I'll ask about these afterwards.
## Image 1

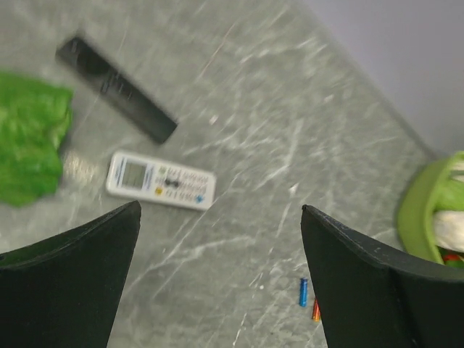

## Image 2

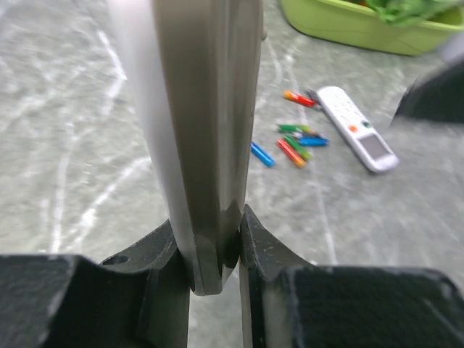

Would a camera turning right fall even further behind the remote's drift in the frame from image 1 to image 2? no
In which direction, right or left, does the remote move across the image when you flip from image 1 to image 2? right
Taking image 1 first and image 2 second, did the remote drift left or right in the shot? right
